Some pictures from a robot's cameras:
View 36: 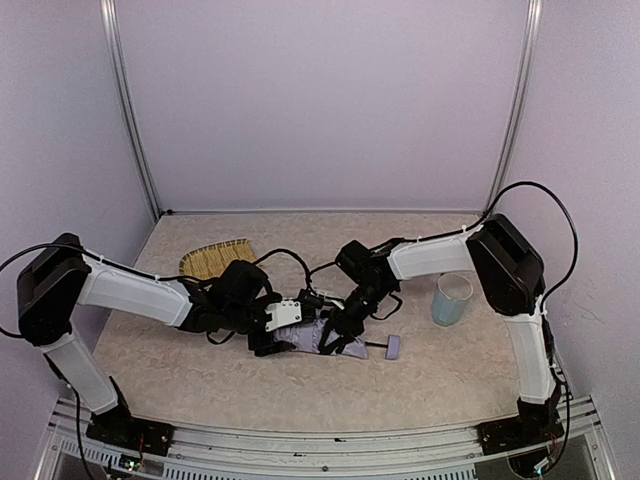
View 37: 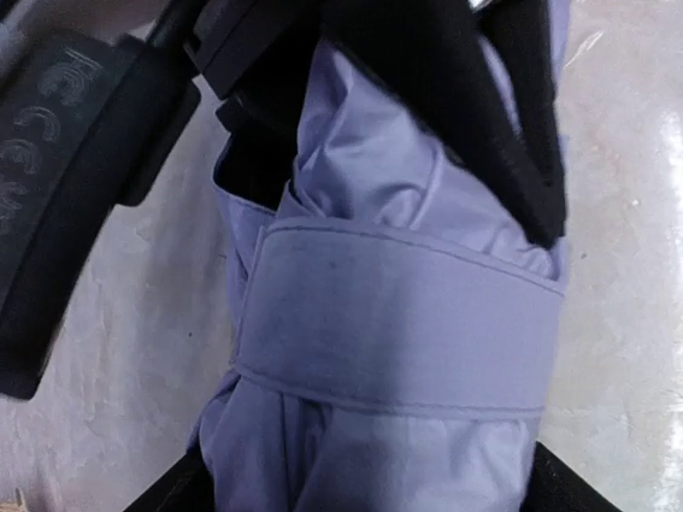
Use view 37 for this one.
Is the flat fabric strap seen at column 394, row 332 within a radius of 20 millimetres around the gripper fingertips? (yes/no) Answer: No.
